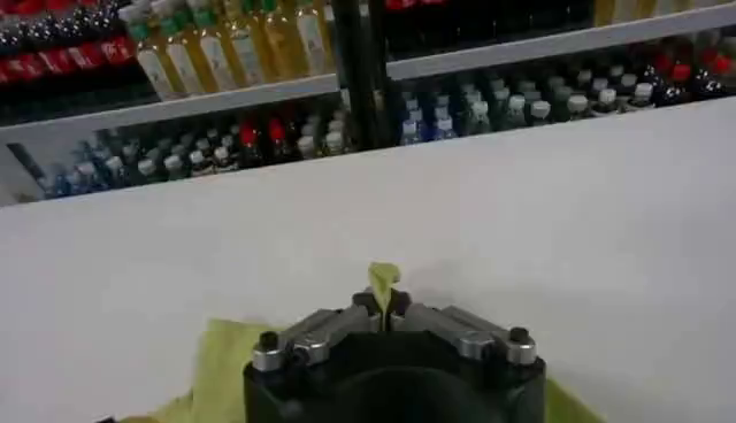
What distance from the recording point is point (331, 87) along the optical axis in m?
0.825

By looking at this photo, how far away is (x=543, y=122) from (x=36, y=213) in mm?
910

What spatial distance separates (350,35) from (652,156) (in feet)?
1.831

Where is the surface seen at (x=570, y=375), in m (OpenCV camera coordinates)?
(0.092, 0.073, 0.176)

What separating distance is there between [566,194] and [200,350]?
10.46 inches

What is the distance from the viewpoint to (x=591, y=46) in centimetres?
76.4

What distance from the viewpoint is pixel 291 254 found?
0.275 meters

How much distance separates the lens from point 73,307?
0.882ft

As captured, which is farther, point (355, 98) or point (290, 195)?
point (355, 98)

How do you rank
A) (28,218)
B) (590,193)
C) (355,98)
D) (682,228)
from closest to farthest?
(682,228) < (590,193) < (28,218) < (355,98)

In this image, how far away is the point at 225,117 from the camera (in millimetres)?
1130

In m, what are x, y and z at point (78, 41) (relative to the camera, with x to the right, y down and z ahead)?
(-0.631, -0.379, 0.808)

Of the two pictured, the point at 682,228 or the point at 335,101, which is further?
the point at 335,101

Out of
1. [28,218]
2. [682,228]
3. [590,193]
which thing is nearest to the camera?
[682,228]

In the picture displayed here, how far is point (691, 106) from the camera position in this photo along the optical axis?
13.21 inches

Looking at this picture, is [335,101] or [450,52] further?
[335,101]

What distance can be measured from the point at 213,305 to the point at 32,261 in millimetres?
201

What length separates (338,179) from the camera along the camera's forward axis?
341mm

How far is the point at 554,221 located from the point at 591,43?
684 millimetres

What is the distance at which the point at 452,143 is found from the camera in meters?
0.358

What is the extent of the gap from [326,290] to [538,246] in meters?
0.139

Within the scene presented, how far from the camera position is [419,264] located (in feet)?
0.810

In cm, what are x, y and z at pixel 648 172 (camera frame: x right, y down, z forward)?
(20.5, -3.4, 28.1)
